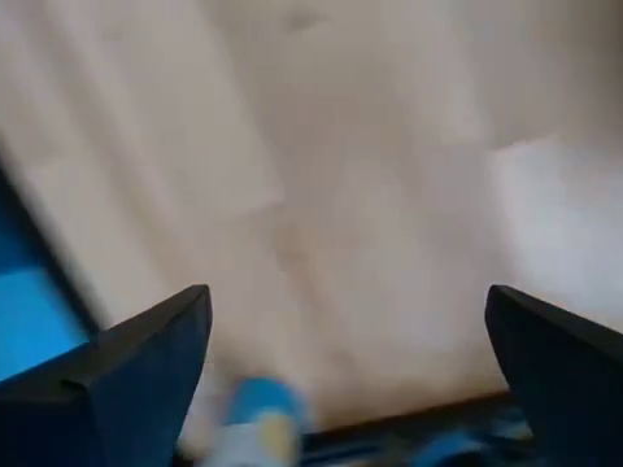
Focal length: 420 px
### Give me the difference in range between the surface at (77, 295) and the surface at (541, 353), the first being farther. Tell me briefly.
The surface at (77, 295) sits deeper in the scene than the surface at (541, 353), by 28 cm.

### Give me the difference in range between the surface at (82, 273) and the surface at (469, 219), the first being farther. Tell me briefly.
The surface at (82, 273) sits deeper in the scene than the surface at (469, 219), by 5 cm.

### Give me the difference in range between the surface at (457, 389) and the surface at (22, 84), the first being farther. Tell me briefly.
The surface at (457, 389) sits deeper in the scene than the surface at (22, 84), by 6 cm.

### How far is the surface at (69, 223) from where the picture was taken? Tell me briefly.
The camera sees the surface at (69, 223) at a depth of 34 cm.

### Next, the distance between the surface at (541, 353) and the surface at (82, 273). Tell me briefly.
The distance separating the surface at (541, 353) and the surface at (82, 273) is roughly 36 cm.

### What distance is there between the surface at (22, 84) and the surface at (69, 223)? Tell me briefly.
As the crow flies, the surface at (22, 84) to the surface at (69, 223) is 11 cm.

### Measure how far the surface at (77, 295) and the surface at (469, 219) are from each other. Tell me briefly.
The estimated distance from the surface at (469, 219) to the surface at (77, 295) is 33 cm.

